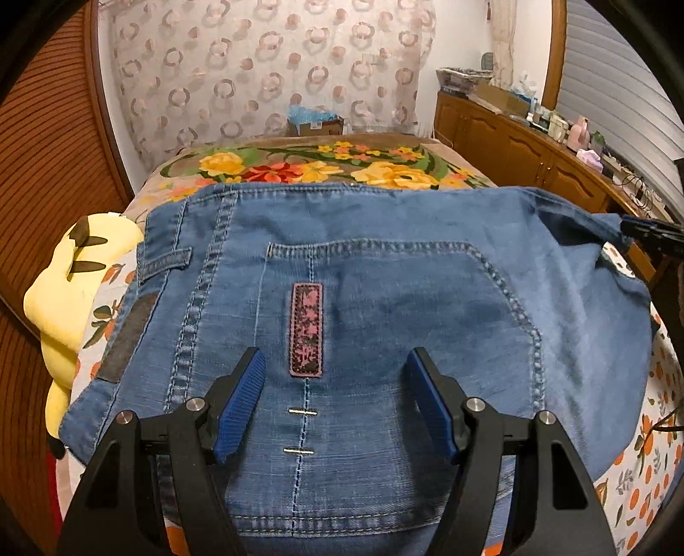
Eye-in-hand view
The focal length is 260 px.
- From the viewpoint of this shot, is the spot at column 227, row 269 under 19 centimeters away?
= Yes.
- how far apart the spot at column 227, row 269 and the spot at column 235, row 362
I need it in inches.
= 2.2
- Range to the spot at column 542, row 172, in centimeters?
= 98.0
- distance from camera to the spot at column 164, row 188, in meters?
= 0.706
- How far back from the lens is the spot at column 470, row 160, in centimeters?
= 150.5
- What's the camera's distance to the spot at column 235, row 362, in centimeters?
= 12.1
